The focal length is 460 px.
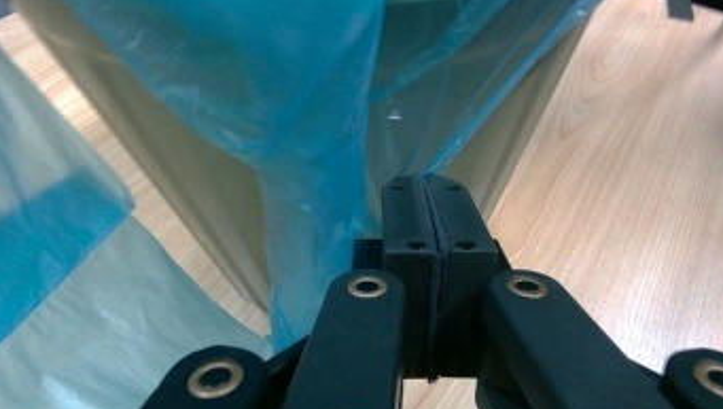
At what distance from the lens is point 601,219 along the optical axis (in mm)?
274

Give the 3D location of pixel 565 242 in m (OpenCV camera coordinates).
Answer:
(0.119, 0.022, 0.265)

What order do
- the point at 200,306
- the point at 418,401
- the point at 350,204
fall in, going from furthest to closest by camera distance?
the point at 200,306 → the point at 418,401 → the point at 350,204

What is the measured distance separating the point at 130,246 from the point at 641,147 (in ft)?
1.102

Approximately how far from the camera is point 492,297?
7.2 cm

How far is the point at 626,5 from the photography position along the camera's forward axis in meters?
0.416

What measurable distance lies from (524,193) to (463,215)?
0.698ft

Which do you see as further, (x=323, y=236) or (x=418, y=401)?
(x=418, y=401)

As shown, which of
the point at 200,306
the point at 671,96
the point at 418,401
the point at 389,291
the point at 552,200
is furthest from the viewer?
the point at 671,96

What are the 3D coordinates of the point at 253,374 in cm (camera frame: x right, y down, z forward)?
(-1.4, 2.2, 6.0)

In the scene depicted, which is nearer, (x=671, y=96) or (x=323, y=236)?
(x=323, y=236)

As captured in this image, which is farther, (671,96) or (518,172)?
(671,96)

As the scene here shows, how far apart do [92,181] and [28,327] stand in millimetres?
97

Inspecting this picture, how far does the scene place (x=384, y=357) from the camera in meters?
0.059

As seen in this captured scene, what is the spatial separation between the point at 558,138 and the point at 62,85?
1.240 feet

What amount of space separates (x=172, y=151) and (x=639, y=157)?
298mm

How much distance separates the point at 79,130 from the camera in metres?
0.334

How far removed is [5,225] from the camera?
0.926 ft

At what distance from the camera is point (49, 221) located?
0.285 metres

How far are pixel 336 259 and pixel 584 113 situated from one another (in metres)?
0.280

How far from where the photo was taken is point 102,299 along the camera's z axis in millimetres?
253

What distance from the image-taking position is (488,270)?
3.10 inches

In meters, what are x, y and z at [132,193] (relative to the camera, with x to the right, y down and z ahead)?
(-0.145, -0.007, 0.297)
